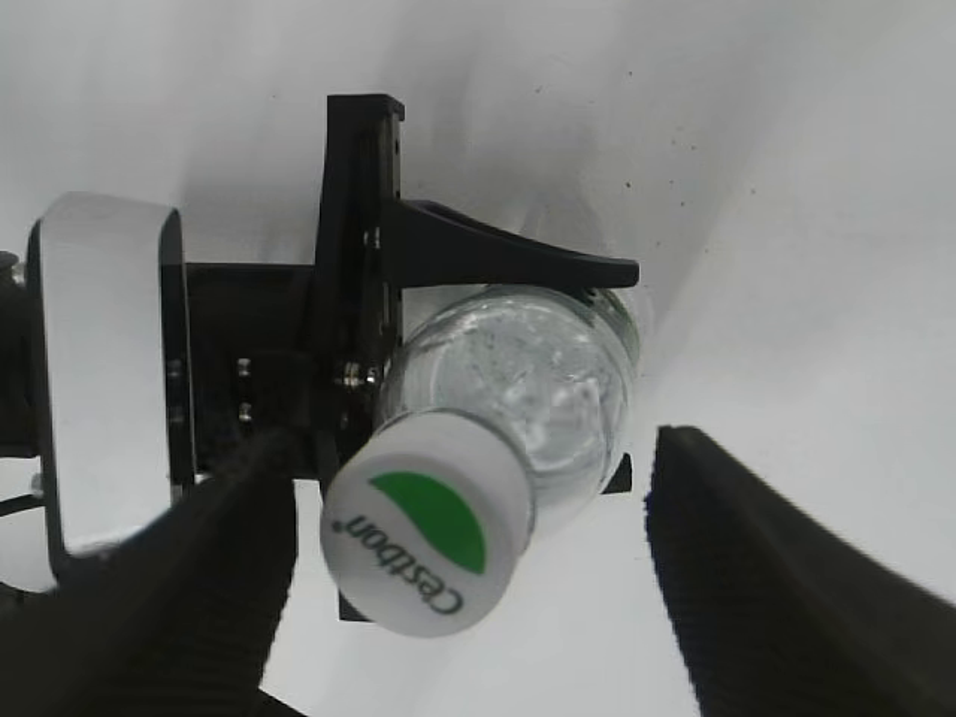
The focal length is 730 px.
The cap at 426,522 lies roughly 0.7 in from the fingertips.
